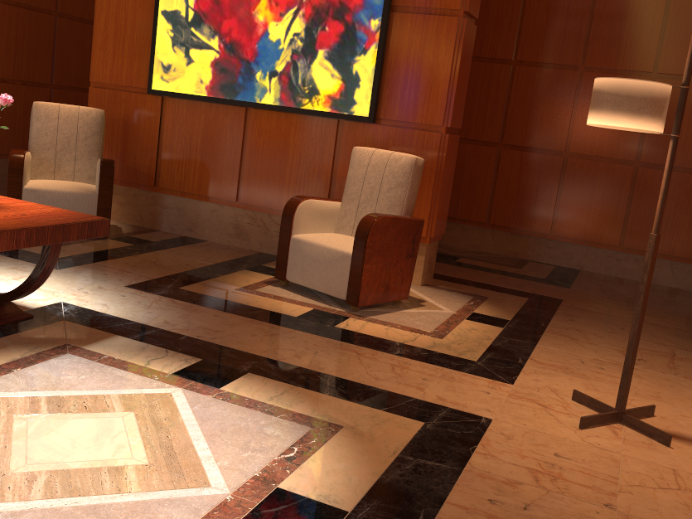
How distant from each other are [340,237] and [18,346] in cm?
213

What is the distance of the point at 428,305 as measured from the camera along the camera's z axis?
4866 mm

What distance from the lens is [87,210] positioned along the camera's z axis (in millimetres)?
5459

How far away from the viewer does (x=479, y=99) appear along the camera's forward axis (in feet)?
23.6

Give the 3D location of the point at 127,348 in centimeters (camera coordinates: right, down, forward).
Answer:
(-99, 40, 330)

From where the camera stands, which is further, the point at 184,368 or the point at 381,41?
the point at 381,41

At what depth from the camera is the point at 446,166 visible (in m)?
5.30

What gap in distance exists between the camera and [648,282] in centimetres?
310

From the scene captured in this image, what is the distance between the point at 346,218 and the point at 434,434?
233 centimetres

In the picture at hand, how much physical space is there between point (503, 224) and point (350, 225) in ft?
9.22

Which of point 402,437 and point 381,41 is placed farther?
point 381,41

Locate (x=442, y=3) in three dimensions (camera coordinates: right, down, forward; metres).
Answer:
(0.67, -1.77, 5.06)

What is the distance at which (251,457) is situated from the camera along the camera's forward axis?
2452mm

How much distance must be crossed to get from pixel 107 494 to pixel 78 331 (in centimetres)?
149

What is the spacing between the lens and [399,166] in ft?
15.5

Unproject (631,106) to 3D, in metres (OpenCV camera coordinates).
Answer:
(1.12, -0.60, 2.89)

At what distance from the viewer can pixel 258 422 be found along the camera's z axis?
8.95 ft

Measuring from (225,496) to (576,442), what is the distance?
1.48 m

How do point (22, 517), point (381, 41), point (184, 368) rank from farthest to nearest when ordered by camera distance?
point (381, 41)
point (184, 368)
point (22, 517)

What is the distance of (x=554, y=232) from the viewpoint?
7.13 metres

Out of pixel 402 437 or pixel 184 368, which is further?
pixel 184 368

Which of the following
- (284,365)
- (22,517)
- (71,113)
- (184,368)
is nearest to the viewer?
(22,517)

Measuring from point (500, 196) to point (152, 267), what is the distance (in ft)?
12.2
